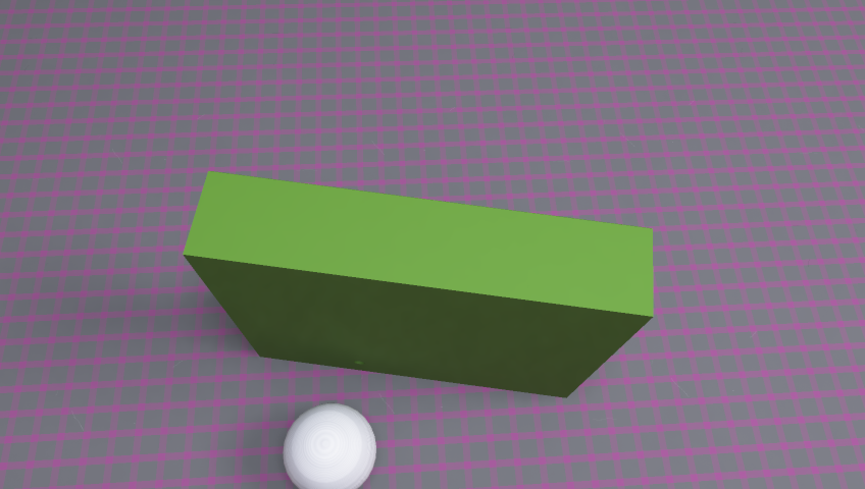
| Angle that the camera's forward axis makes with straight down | 24° |
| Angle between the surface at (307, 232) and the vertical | 90° |
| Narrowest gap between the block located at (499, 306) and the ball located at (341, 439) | 30 mm |
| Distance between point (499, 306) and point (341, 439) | 143 mm |
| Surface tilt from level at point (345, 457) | 30° |
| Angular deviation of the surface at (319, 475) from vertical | 53° |
